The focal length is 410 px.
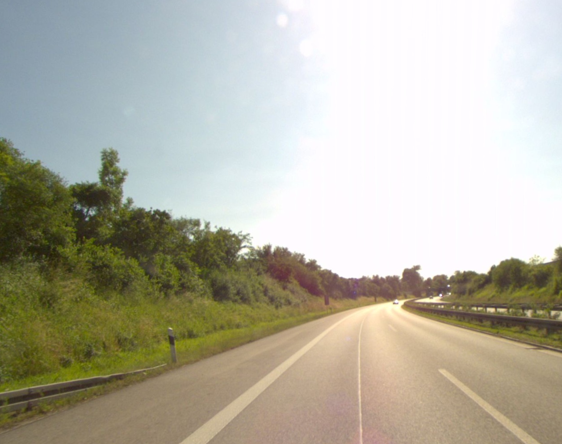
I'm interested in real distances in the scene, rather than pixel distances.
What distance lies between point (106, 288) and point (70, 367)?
908 centimetres

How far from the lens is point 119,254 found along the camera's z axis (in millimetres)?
22264

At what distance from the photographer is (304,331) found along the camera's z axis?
23031 mm

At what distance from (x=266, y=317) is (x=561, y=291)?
35404 mm

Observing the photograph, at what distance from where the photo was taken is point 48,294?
54.7 ft

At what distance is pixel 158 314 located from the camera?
2131 cm

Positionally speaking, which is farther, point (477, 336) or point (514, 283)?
point (514, 283)

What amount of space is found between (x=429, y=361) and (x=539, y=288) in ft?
182

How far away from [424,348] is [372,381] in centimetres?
602

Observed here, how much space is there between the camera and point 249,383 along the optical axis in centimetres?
841

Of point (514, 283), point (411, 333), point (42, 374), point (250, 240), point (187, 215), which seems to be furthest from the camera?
point (514, 283)

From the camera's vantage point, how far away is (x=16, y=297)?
1596cm

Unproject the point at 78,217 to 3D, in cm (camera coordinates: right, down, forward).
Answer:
(-1076, 8, 2527)

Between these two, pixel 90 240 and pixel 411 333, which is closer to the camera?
pixel 411 333

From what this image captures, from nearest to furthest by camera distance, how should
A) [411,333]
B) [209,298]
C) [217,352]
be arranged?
1. [217,352]
2. [411,333]
3. [209,298]

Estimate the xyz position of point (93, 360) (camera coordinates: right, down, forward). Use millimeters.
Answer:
(-5834, 4467, 13585)

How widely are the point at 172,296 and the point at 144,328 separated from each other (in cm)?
820

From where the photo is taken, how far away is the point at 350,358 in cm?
1141

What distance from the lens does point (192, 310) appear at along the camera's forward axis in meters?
25.1

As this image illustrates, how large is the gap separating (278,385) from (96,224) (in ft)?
70.2

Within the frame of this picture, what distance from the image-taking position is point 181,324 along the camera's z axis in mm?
21757

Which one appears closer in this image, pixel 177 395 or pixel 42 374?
pixel 177 395

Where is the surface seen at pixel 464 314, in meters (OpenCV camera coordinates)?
(10.78, 5.25, 21.81)
